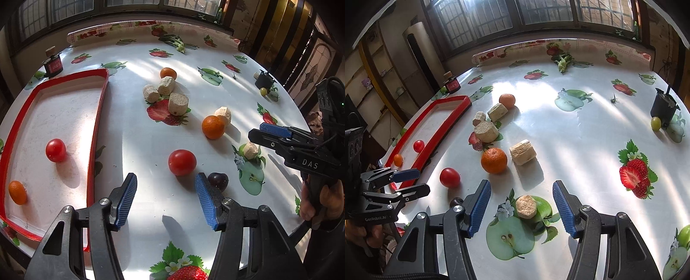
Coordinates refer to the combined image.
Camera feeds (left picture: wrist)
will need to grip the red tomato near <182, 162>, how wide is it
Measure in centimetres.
3.3 cm
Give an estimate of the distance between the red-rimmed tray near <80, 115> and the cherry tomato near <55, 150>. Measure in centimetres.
8.3 cm
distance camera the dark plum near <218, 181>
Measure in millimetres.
141 mm
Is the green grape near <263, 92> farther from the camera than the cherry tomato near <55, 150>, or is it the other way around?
the green grape
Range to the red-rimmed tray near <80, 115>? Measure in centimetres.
18.7 cm
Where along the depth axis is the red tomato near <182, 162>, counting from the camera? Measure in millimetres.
144 mm
